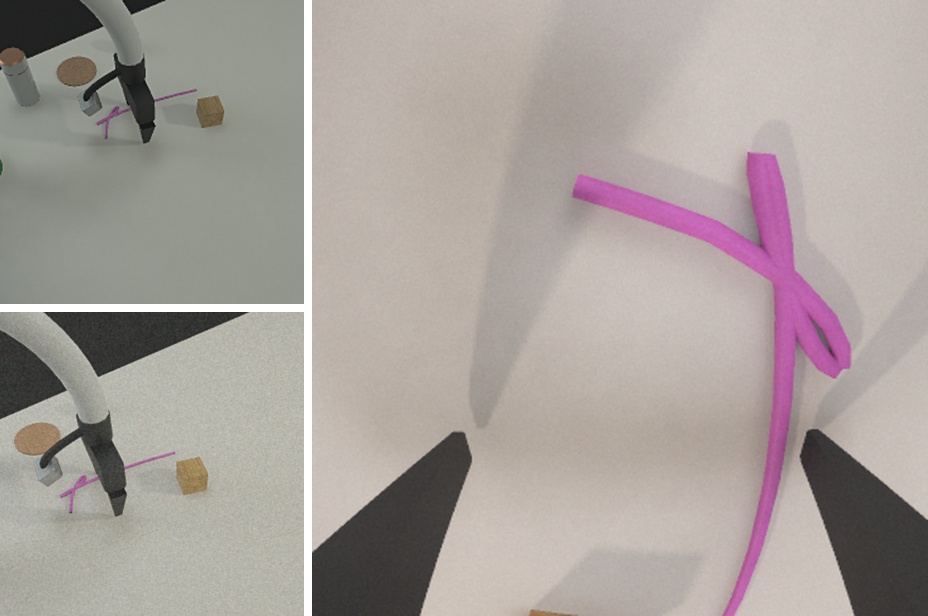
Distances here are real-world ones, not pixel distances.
line length the point at (819, 532) to the point at (384, 480) ... 18.5 cm.
distance camera to the point at (878, 260) ... 9.9 cm.
3D distance between the point at (454, 309) and the point at (382, 458) ... 7.7 cm.
depth reading for the point at (382, 458) ... 13.5 cm.
point-to-point distance the point at (878, 260)–the point at (368, 495) ... 21.0 cm.
nearest pick (the point at (819, 532), the point at (454, 309)) ... The point at (454, 309).
depth to the point at (384, 480) ... 14.0 cm.
